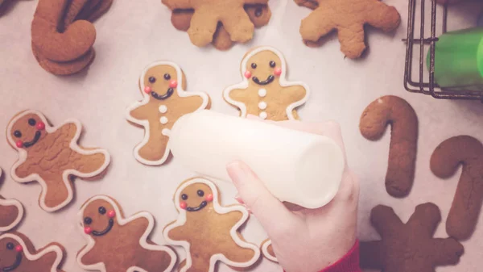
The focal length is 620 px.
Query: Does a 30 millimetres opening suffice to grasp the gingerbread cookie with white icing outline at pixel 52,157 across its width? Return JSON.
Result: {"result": false}
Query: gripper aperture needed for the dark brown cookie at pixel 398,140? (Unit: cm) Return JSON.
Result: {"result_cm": 4.5}
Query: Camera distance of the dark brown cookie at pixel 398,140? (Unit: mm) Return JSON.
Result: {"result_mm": 535}
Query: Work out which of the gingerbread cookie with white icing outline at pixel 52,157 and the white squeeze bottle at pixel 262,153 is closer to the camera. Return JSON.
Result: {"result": "white squeeze bottle"}
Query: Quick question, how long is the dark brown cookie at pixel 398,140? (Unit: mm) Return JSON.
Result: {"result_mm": 88}
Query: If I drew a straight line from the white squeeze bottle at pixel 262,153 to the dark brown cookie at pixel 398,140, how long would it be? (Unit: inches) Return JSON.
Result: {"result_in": 7.0}
